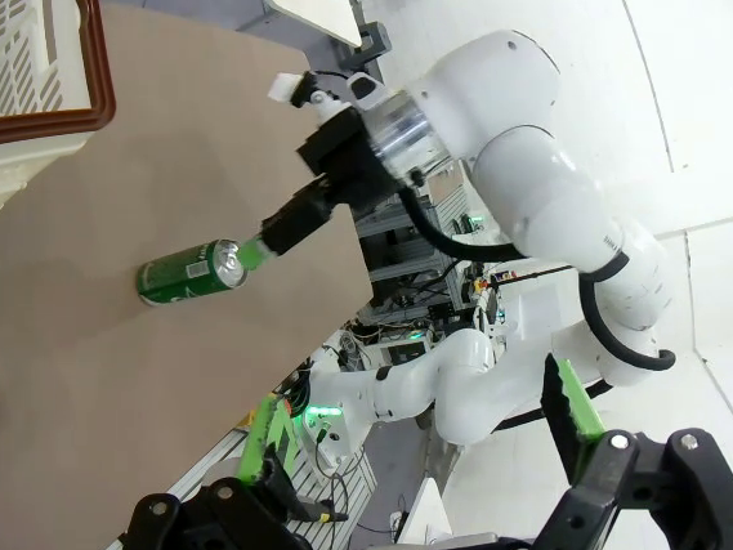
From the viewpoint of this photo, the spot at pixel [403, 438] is 3430 millimetres away.
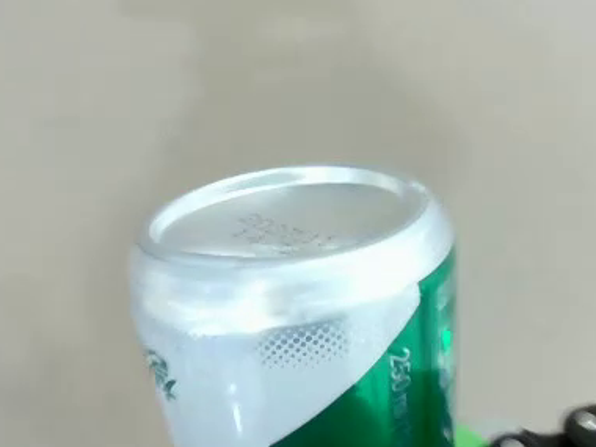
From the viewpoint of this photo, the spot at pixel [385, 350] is 88 millimetres away.
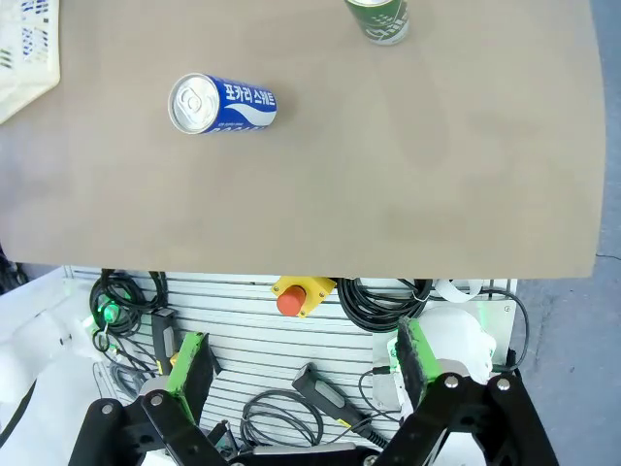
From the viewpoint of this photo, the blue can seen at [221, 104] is 266 millimetres away.
